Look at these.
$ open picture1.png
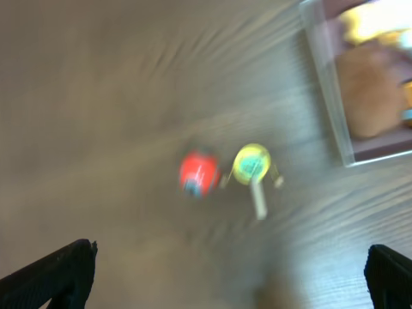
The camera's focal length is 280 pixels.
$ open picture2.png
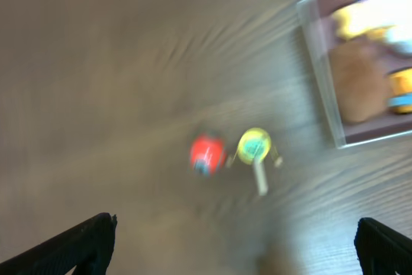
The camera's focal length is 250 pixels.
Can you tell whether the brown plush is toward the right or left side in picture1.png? right
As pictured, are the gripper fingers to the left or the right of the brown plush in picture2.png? left
